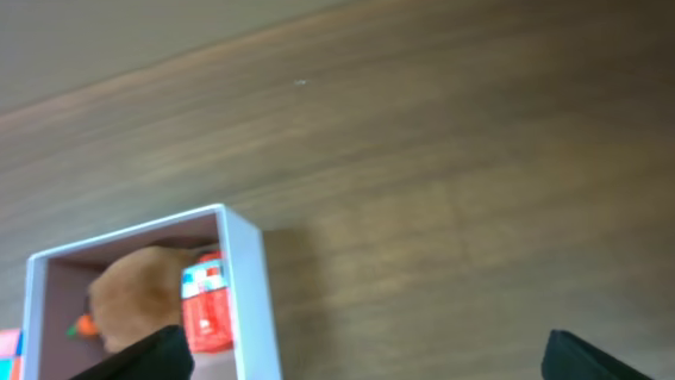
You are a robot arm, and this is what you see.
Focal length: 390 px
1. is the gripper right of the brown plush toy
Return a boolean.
True
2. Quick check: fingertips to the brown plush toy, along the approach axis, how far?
To be level with the brown plush toy, the gripper must still advance 204 mm.
